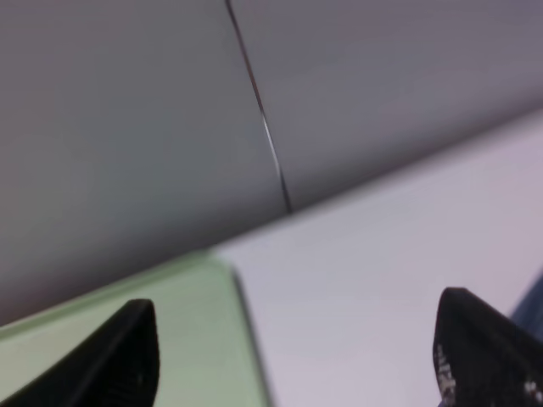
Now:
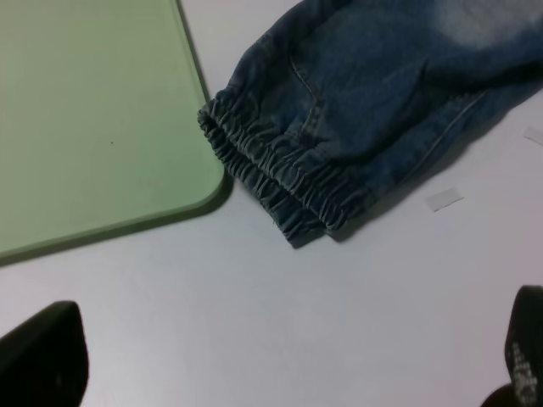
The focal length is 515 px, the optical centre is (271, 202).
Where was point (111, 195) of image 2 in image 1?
out of view
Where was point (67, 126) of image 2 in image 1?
out of view
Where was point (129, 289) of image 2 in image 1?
out of view
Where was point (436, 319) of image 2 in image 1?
out of view
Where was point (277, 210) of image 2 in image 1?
out of view
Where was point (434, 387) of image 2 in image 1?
out of view
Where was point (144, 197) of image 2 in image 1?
out of view
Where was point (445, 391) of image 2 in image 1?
out of view
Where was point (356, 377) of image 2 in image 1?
out of view
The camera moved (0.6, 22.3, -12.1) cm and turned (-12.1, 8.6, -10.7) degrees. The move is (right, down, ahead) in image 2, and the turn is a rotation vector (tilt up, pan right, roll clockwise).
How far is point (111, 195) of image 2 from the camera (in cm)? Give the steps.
Match in image 1: out of view, so can't triangulate
Estimated depth ~ 40.2 cm
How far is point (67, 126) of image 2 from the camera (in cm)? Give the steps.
Match in image 1: out of view, so can't triangulate
Estimated depth ~ 43.7 cm
